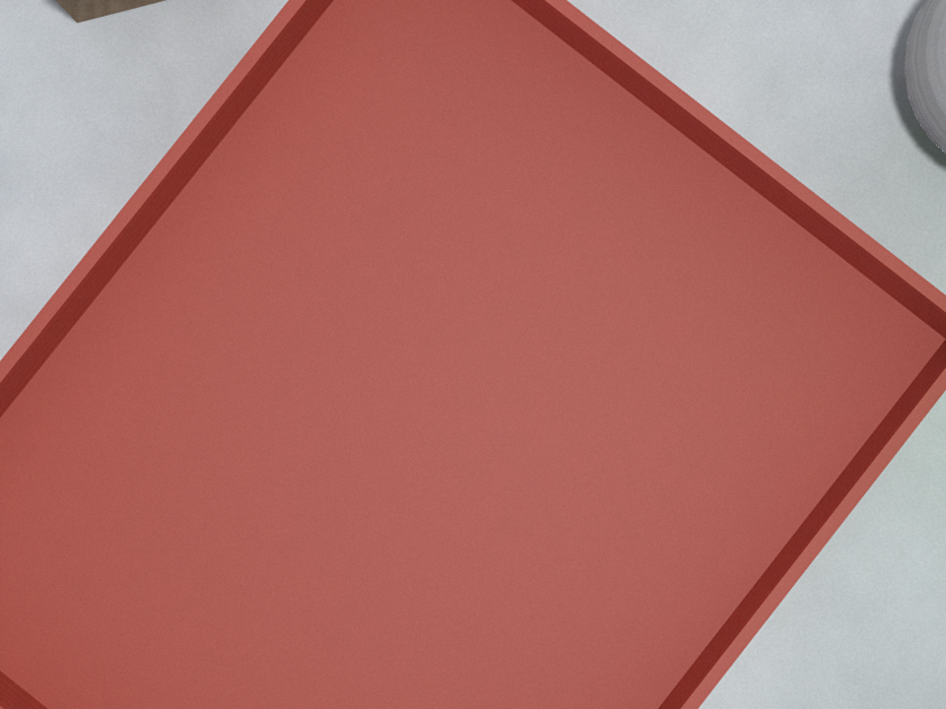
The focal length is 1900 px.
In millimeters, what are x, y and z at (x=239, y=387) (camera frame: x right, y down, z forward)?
(-60, 8, 487)

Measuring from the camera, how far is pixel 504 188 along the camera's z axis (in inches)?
19.27

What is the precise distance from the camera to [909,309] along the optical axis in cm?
48.7

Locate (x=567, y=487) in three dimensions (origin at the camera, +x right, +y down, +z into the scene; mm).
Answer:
(24, 34, 486)

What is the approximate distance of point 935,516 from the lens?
1.603ft

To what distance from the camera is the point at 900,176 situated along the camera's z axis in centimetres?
49.3

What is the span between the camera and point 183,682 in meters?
0.484

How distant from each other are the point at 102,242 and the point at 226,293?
0.128 feet

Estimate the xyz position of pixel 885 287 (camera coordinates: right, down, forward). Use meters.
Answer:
(0.105, -0.017, 0.483)

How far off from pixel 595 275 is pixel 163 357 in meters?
0.113

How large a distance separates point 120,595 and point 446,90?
0.507 ft

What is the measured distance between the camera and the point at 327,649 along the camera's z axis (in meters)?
0.484

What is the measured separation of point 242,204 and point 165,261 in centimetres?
2.5

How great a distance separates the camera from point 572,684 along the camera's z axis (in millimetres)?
484

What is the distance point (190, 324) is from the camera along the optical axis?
0.488 m

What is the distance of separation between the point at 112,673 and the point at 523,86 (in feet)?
0.604

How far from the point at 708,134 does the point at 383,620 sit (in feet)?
0.485

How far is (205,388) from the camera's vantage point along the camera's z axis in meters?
0.487
